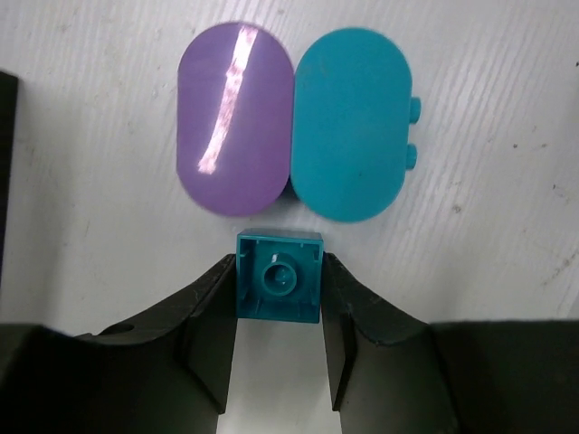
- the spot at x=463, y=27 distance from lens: 13.8cm
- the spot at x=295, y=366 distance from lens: 15.7cm
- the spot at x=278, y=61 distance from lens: 11.2cm
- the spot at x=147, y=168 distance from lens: 14.8cm
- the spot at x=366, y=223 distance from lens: 14.9cm
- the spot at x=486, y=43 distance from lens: 13.9cm
